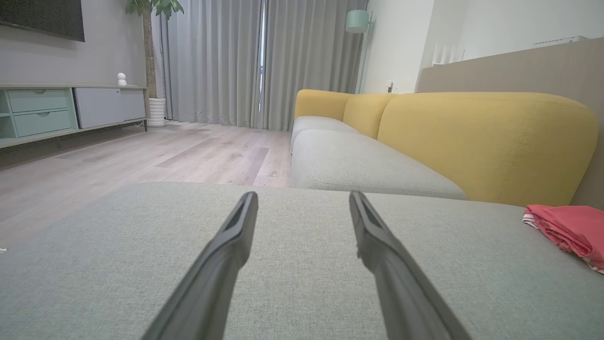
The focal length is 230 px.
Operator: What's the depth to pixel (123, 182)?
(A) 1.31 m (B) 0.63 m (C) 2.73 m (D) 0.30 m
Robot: A
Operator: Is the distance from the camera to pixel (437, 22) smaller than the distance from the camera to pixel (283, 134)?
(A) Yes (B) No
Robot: A
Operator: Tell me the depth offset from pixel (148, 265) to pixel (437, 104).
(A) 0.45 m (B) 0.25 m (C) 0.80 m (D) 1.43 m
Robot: C
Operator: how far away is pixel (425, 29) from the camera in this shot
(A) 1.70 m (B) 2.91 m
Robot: A
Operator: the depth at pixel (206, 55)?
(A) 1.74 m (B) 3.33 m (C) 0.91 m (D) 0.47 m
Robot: B
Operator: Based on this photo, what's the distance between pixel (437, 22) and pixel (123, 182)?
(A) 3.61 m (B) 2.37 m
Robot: B
